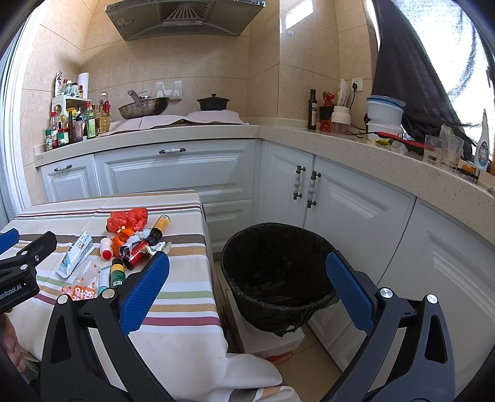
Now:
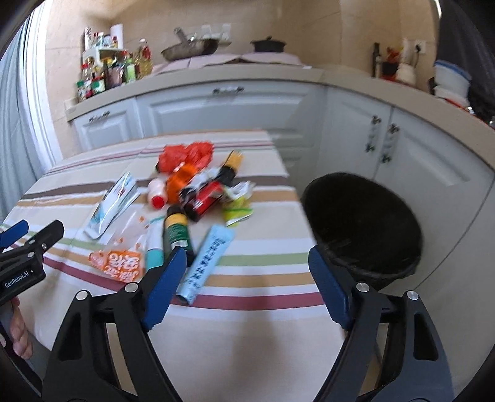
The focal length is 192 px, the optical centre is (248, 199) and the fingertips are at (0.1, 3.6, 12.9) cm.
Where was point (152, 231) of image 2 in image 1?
[102, 275]
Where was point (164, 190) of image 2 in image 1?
[110, 247]
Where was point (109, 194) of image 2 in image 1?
[73, 246]
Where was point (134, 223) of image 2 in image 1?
[90, 269]
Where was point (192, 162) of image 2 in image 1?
[131, 225]
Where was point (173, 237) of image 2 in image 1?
[114, 278]
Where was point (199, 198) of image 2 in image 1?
[131, 253]
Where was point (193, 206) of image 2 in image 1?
[128, 259]
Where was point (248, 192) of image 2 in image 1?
[166, 249]
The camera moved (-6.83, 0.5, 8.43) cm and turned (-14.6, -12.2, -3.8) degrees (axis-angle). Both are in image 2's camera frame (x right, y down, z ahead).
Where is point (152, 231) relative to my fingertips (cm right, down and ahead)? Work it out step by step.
In image 1: (102, 275)
Lens distortion: too large to triangulate
Depth by eye ~ 18.1 cm
Right of the camera ~ -10.0 cm
Down from the camera ~ 3.3 cm
From the fingertips = (right, down, depth) - fingertips = (-10.0, 3.3, 18.1) - (0.1, 3.6, 12.9) = (-10.1, -0.3, 5.2) cm
Would the fingertips close on that exact spot? no
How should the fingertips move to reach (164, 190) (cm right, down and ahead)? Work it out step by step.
In image 1: (110, 247)
Lens distortion: too large to triangulate
Depth by eye ~ 22.3 cm
Right of the camera ~ -10.5 cm
Down from the camera ~ -1.1 cm
From the fingertips = (right, down, depth) - fingertips = (-10.5, -1.1, 22.3) - (0.1, 3.6, 12.9) = (-10.6, -4.7, 9.4) cm
Would the fingertips close on that exact spot? no
